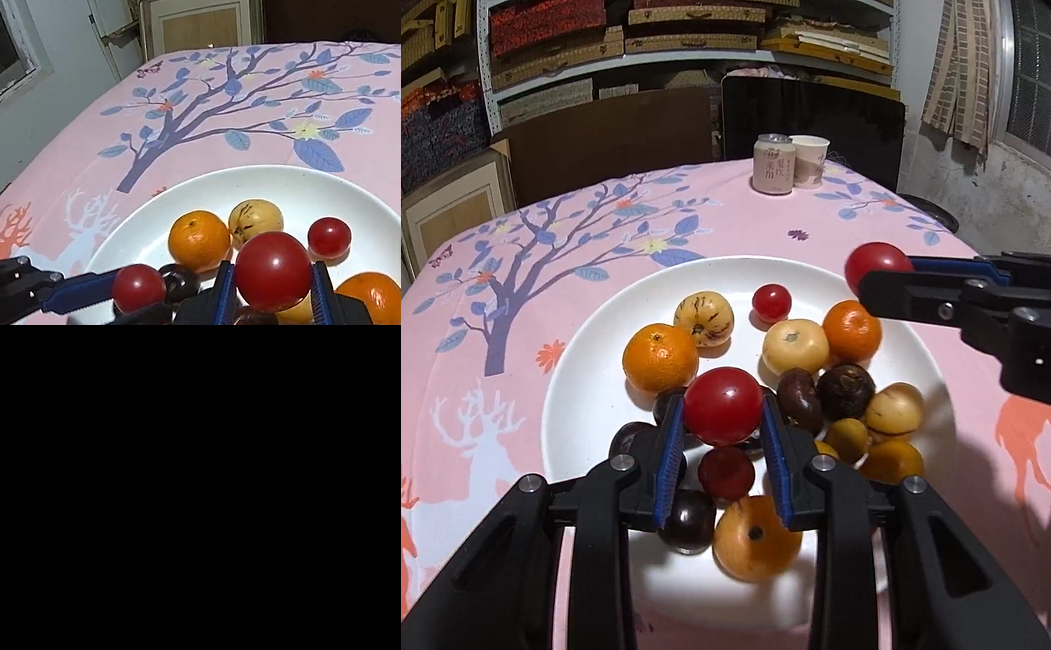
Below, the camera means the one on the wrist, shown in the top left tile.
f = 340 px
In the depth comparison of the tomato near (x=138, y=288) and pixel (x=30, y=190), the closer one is the tomato near (x=138, y=288).
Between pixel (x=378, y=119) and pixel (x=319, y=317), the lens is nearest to pixel (x=319, y=317).
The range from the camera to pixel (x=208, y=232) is 236mm.
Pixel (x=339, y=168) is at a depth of 305mm.
